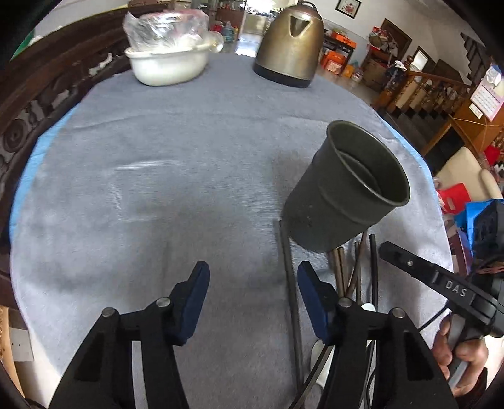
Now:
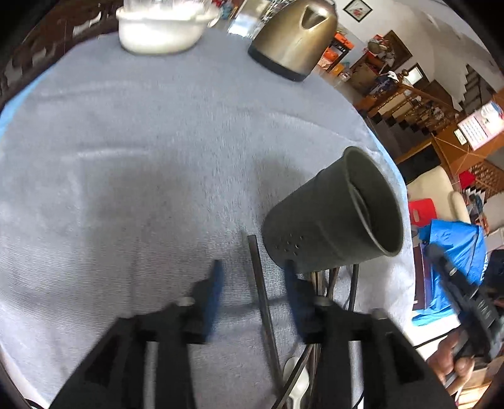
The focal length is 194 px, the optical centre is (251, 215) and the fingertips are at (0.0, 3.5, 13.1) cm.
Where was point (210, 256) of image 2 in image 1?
[235, 239]
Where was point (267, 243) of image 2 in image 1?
[288, 225]
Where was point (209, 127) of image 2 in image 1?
[226, 137]
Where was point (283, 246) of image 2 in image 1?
[301, 225]
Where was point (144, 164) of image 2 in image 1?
[172, 171]
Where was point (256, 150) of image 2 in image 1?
[271, 150]
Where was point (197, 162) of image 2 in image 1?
[219, 165]
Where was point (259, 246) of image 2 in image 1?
[281, 229]
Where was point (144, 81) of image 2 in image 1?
[163, 107]
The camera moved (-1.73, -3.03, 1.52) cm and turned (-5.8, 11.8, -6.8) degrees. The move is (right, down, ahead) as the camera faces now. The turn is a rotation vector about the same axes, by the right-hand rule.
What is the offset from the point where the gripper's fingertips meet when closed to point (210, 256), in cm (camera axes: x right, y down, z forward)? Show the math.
Match in image 1: (235, 239)
Lens distortion: small
Corrected for the turn = (235, 239) rotated by (5.8, -11.8, 6.8) degrees = (192, 215)
Disparity in y = 215 - 256 = -41 px
Pixels from centre = 215 - 215 = 0 px
Depth = (focal length × move down - pixels from centre × move ahead) / disparity = (194 × (-3.03) - 0 × 1.52) / (-41) = (-587.82 - 0) / (-41) = -587.82 / (-41) = 14.3 cm
Right of the camera = (x - centre x) × depth / focal length = (210 - 251) × 14.3 / 194 = -3.0 cm
Down from the camera = (y - centre y) × depth / focal length = (256 - 215) × 14.3 / 194 = 3.0 cm
Offset = (right, down, depth) - fingertips = (-3.0, 3.0, 14.3) - (0.0, 3.5, 13.1) = (-3.0, -0.5, 1.2) cm
Between the fingers? maybe
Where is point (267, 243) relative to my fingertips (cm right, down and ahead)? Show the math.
Match in image 1: (288, 225)
Lens distortion: small
Corrected for the turn = (288, 225) rotated by (5.8, -11.8, 6.8) degrees = (247, 207)
Disparity in y = 207 - 243 = -36 px
Pixels from centre = 207 - 215 = -8 px
Depth = (focal length × move down - pixels from centre × move ahead) / disparity = (194 × (-3.03) - (-8) × 1.52) / (-36) = (-587.82 - (-12.16)) / (-36) = -575.66 / (-36) = 16.0 cm
Right of the camera = (x - centre x) × depth / focal length = (267 - 251) × 16.0 / 194 = 1.3 cm
Down from the camera = (y - centre y) × depth / focal length = (243 - 215) × 16.0 / 194 = 2.3 cm
Offset = (right, down, depth) - fingertips = (1.3, 2.3, 16.0) - (0.0, 3.5, 13.1) = (1.3, -1.2, 2.9) cm
Between the fingers? no
